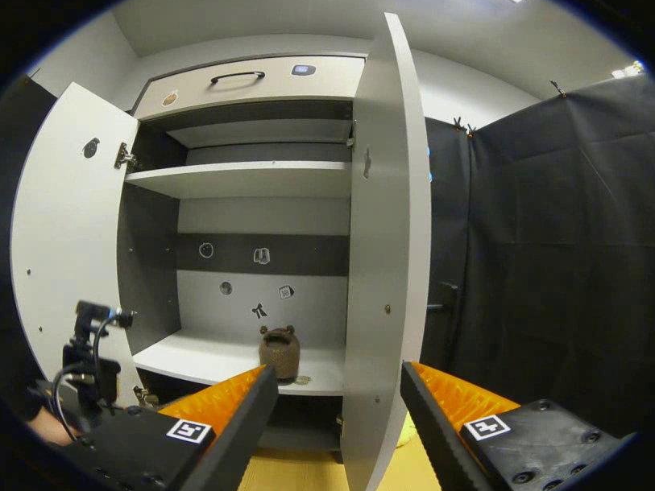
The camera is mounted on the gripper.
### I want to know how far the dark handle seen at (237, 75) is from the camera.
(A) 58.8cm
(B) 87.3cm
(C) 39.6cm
C

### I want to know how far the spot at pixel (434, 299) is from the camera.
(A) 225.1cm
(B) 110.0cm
B

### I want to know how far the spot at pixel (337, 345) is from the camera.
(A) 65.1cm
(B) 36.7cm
A

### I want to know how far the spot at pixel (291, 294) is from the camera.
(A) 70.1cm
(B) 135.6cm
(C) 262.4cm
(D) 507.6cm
A

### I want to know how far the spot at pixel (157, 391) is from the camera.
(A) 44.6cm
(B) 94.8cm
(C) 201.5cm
A

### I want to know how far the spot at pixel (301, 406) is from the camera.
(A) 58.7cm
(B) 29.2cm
A

